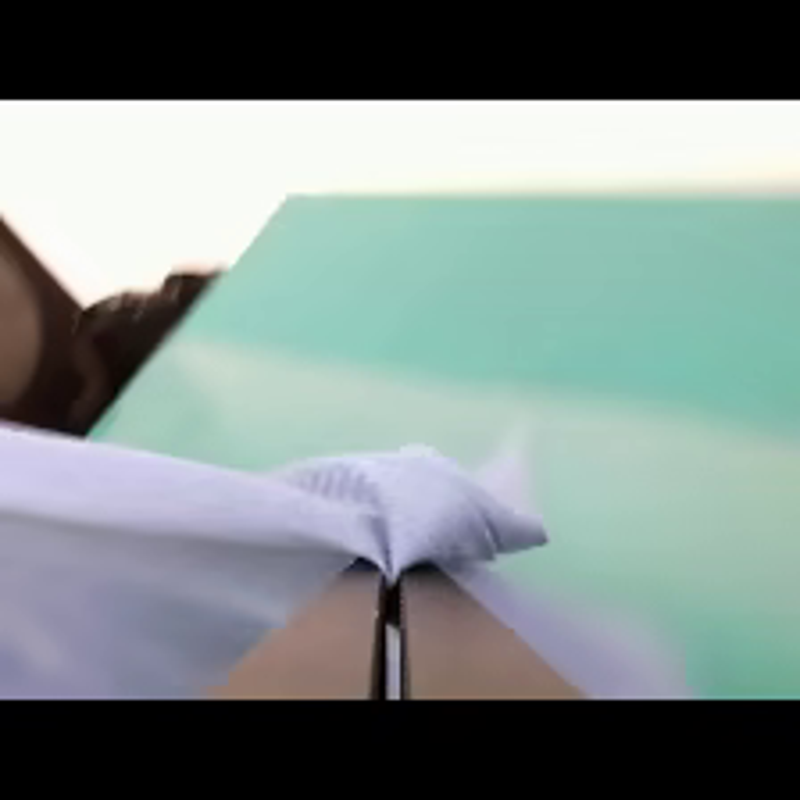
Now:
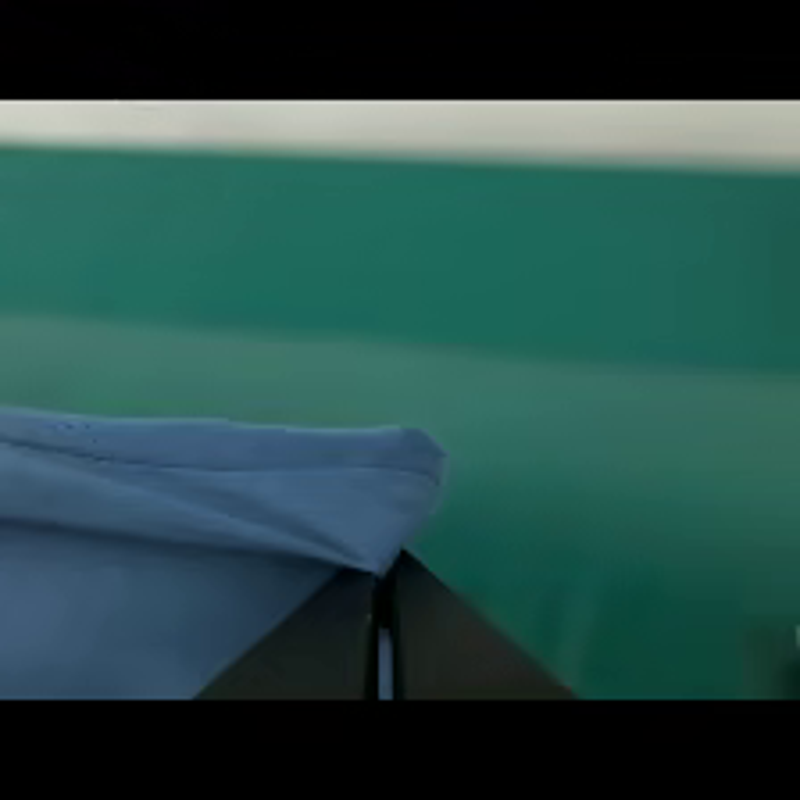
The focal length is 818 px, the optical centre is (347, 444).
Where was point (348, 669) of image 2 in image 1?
on the gripper
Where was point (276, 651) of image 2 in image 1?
on the gripper
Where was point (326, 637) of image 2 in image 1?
on the gripper
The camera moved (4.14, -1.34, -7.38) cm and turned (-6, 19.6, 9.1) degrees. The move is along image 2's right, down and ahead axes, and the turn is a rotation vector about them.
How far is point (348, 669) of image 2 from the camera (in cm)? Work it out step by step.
In image 1: it moves with the camera, so can't triangulate
Estimated depth ≈ 11.1 cm
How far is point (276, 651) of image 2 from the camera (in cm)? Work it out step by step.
In image 1: it moves with the camera, so can't triangulate
Estimated depth ≈ 11.5 cm
